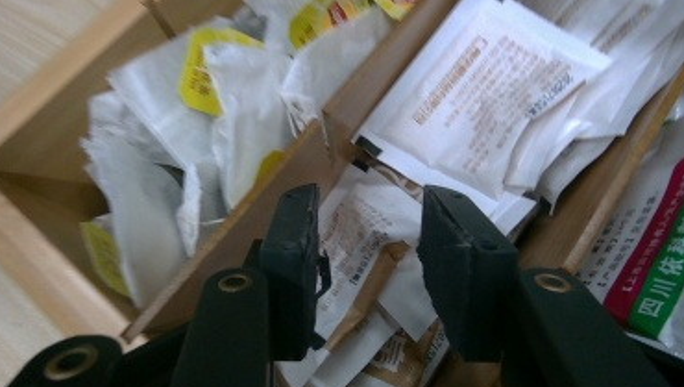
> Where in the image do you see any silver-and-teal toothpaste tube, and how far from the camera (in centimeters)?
I don't see any silver-and-teal toothpaste tube in this image.
> Give a pixel on a white-and-brown sachet, and its distance along the optical axis in centimeters.
(365, 237), 11.9 cm
> Based on this photo, what's the distance between pixel (453, 373) and pixel (411, 121)? Tell me briefly.
approx 7.6 cm
